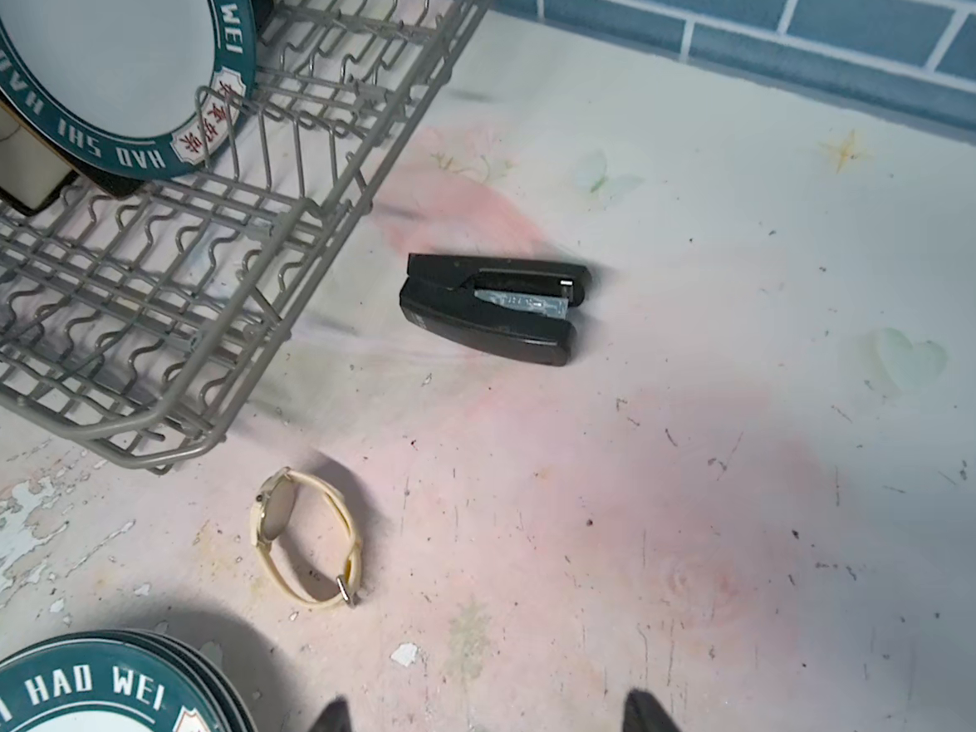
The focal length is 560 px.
The longest visible dimension of the black stapler at x=493, y=306 is 3.7in.
